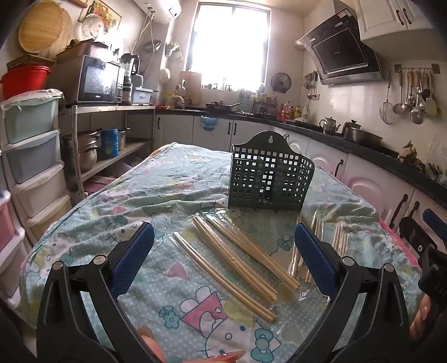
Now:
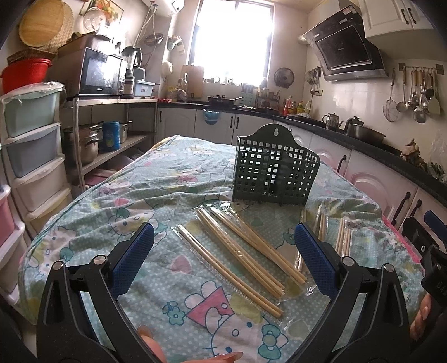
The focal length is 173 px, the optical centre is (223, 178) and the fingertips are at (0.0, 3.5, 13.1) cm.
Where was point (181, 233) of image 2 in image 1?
[177, 241]
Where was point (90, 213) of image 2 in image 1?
[90, 220]
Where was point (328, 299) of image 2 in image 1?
[324, 302]
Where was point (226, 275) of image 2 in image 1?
[220, 281]
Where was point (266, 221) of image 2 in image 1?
[261, 228]
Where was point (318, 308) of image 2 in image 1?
[311, 313]
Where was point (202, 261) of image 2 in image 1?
[197, 267]
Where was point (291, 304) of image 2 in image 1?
[284, 309]
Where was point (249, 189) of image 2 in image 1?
[245, 196]
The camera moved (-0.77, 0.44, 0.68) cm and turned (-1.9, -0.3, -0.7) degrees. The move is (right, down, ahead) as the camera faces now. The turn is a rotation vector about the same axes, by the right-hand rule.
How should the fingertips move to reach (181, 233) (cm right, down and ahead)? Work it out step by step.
Same point in image 1: (177, 241)
Lens distortion: small
Without the rotation = (177, 241) rotated by (1.9, 0.3, 0.7) degrees = (178, 234)
Shift in x = 178 − 181 = -3 px, too small to triangulate
Depth by eye ≈ 24.3 cm
Right of the camera ≈ -6.2 cm
Down from the camera ≈ 8.3 cm
From the fingertips = (right, down, depth) − fingertips = (-6.2, 8.3, 24.3) − (0.0, 3.5, 13.1) = (-6.2, 4.8, 11.2) cm
Is that point where the fingertips would close? no
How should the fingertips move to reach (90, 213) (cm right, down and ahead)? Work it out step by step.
Same point in image 1: (90, 220)
Lens distortion: too large to triangulate
Depth by eye ≈ 22.6 cm
Right of the camera ≈ -22.5 cm
Down from the camera ≈ 6.0 cm
From the fingertips = (right, down, depth) − fingertips = (-22.5, 6.0, 22.6) − (0.0, 3.5, 13.1) = (-22.5, 2.5, 9.5) cm
Is that point where the fingertips would close? no
